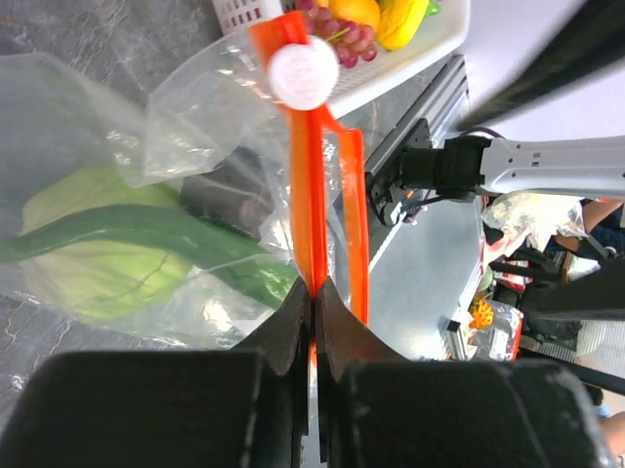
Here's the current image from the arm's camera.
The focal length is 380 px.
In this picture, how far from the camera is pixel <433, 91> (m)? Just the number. 0.659
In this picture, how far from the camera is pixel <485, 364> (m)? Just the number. 0.033
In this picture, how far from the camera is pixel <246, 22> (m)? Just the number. 0.285
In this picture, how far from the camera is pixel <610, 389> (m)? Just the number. 3.037
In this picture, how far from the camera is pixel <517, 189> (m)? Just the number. 0.470
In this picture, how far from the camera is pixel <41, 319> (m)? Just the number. 0.258
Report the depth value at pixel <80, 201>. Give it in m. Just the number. 0.262
